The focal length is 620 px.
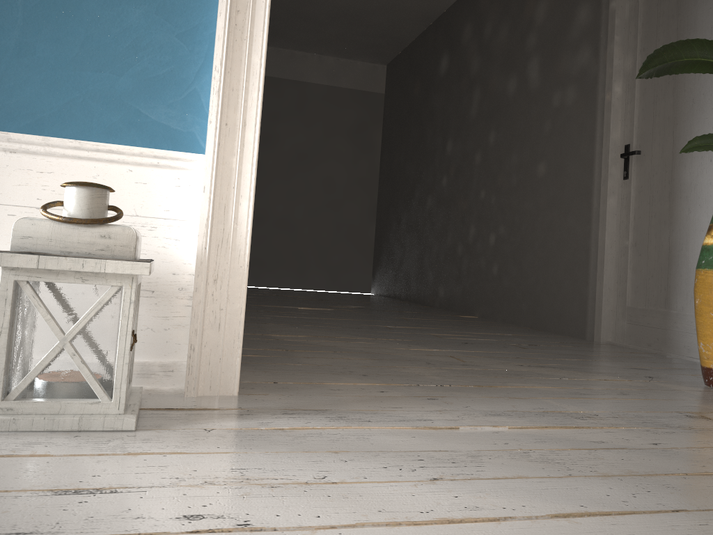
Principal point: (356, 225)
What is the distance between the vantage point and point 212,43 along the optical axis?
62.6 inches

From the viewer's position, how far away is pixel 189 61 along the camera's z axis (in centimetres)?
157

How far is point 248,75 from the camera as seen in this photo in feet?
5.19

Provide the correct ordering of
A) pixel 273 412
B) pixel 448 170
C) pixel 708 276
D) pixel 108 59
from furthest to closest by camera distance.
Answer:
pixel 448 170, pixel 708 276, pixel 108 59, pixel 273 412

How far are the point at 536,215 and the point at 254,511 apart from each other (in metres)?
3.78

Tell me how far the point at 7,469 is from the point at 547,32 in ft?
14.1

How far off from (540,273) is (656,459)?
9.98 ft

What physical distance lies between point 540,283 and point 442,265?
5.47 feet

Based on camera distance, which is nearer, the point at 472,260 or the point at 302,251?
the point at 472,260

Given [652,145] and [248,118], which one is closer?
[248,118]

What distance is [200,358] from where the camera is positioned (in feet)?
4.92

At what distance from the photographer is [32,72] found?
1.47 m

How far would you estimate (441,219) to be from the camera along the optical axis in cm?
591

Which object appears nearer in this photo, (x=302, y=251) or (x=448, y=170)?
(x=448, y=170)

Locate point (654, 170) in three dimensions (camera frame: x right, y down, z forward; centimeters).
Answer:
(166, -31, 344)

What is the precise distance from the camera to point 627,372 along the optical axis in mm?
2455

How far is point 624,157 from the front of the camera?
3588 millimetres

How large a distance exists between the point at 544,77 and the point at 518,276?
56.5 inches

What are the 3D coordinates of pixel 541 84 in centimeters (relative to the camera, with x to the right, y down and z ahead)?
(132, -101, 440)

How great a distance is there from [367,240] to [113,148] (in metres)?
6.51

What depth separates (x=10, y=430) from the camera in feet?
3.65

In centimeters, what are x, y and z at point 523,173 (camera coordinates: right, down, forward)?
(123, -38, 453)

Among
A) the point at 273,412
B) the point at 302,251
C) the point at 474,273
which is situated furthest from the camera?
the point at 302,251
